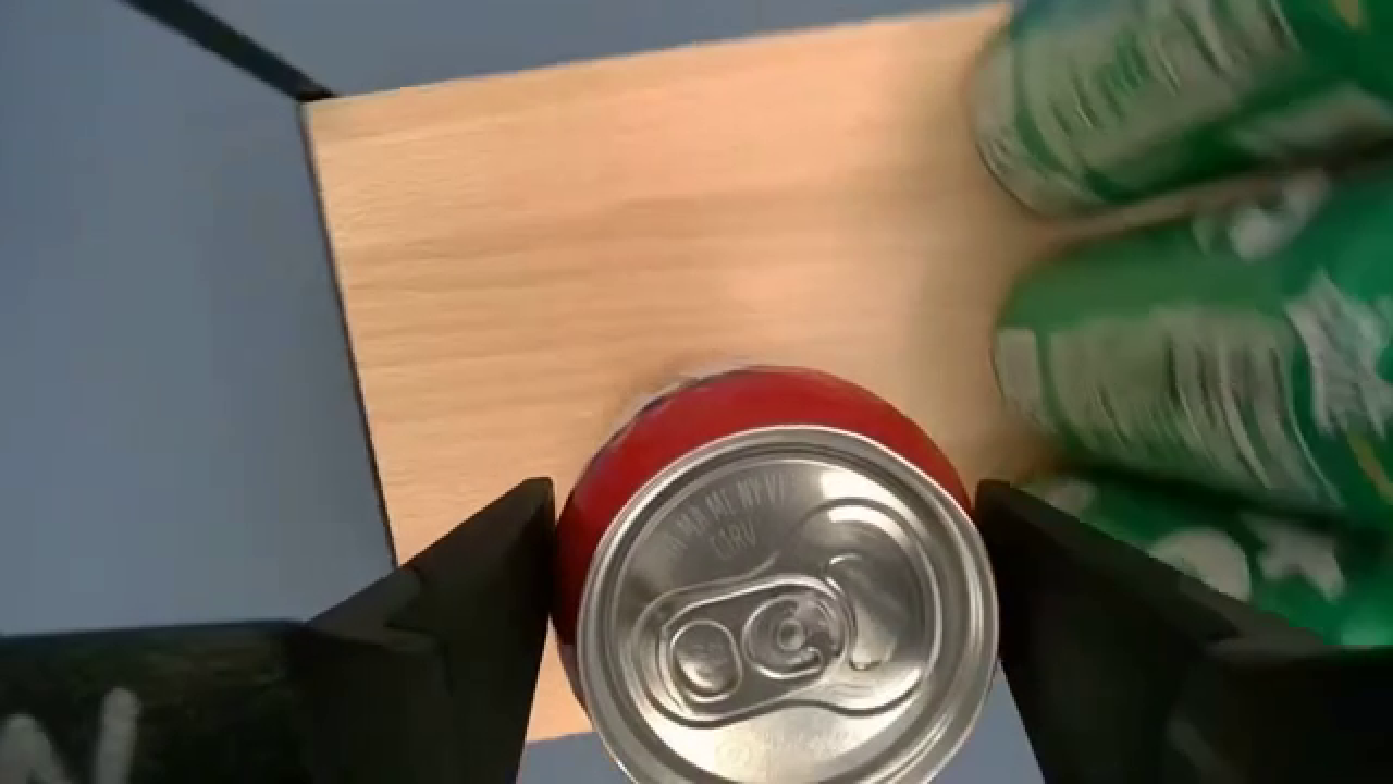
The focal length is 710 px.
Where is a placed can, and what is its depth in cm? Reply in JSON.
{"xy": [775, 595], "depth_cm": 8.6}
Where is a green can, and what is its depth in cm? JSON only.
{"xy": [1148, 96], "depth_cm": 13.5}
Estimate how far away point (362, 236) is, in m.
0.195
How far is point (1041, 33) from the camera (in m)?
0.161
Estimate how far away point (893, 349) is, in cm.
20.5
